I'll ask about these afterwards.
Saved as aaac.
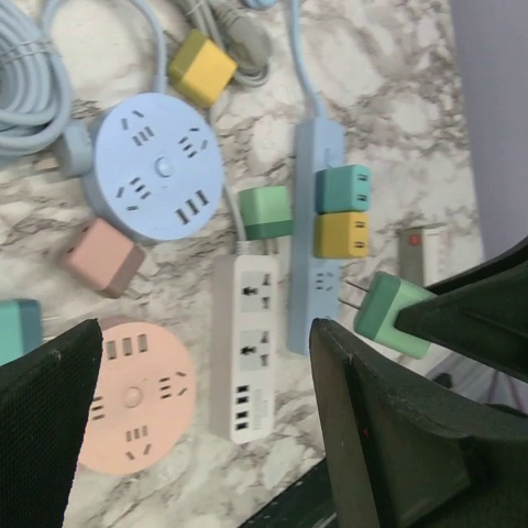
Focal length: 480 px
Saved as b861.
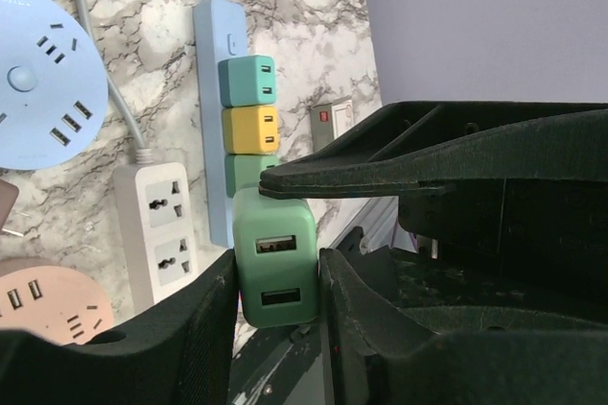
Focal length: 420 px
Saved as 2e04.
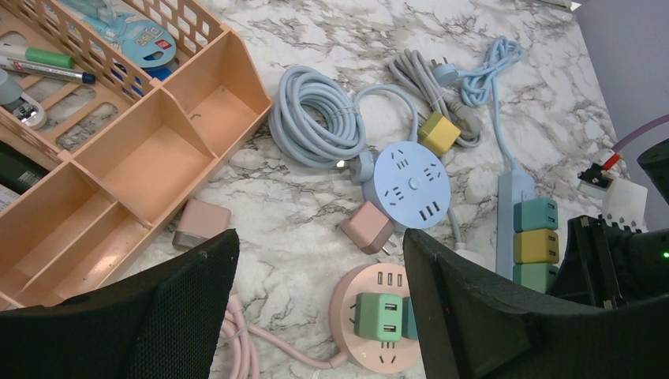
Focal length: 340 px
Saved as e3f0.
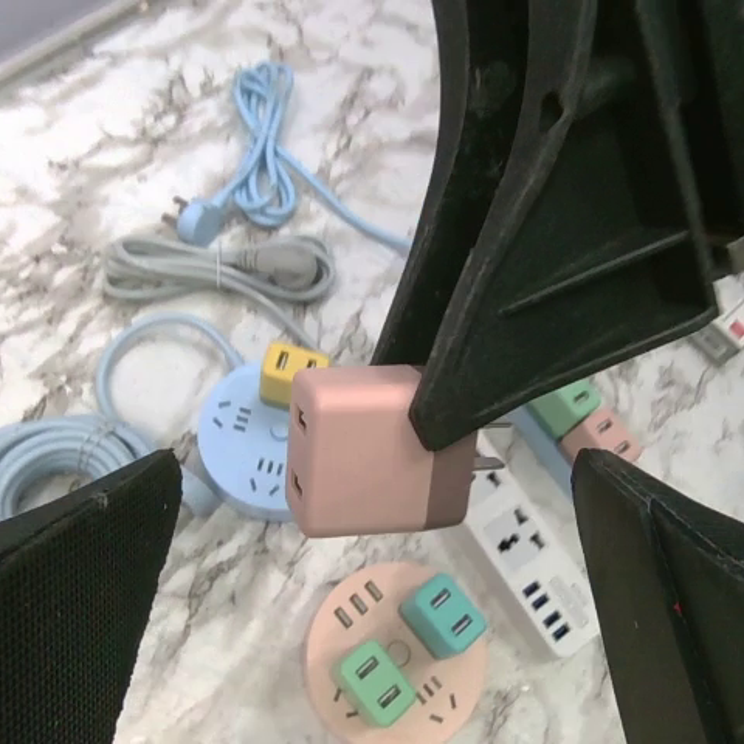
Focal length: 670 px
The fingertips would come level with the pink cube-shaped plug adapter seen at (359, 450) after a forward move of 1.2 cm.
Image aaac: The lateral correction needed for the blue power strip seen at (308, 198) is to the right.
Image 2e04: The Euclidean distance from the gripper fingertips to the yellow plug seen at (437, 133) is 33.2 cm.
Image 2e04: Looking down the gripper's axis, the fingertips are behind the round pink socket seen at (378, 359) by 0.7 cm.
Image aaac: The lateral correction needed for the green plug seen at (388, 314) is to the right.
